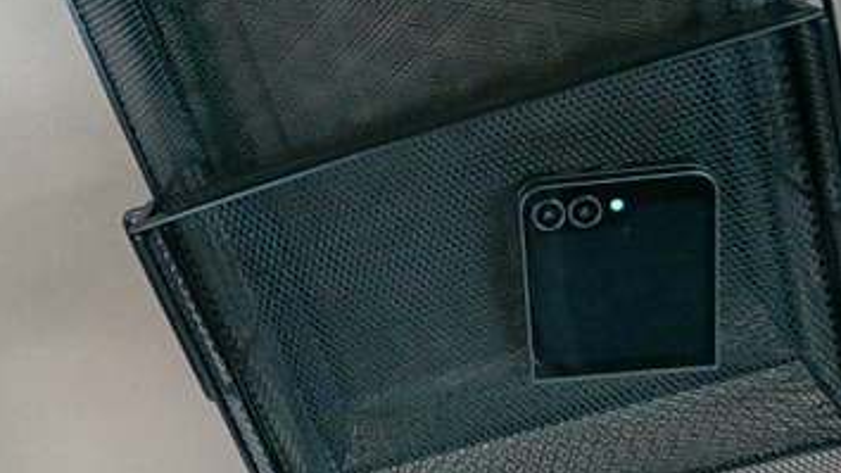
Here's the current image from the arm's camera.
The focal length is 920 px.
The folded black phone — how wide is it in reality?
A) 1.6 inches
B) 2.8 inches
B)
Looking at this photo, what's the depth of the folded black phone?
A) 6.1 inches
B) 29.4 inches
C) 64.3 inches
D) 13.4 inches
D)
